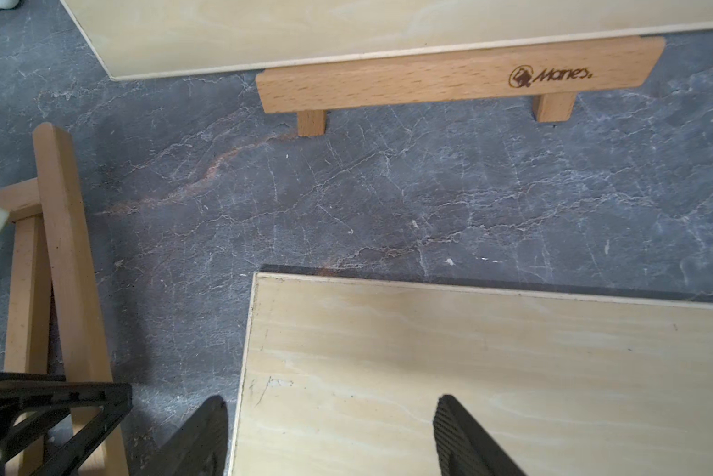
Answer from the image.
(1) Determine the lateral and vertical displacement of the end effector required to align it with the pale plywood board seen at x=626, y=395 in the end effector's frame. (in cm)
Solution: right by 15.3 centimeters and down by 5.0 centimeters
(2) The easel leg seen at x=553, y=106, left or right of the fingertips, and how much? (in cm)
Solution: right by 14.1 centimeters
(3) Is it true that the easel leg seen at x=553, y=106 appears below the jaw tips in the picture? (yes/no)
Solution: no
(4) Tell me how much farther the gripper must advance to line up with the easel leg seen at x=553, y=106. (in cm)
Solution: around 15.5 centimeters
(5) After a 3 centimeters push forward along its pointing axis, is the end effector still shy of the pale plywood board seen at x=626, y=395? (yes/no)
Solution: yes
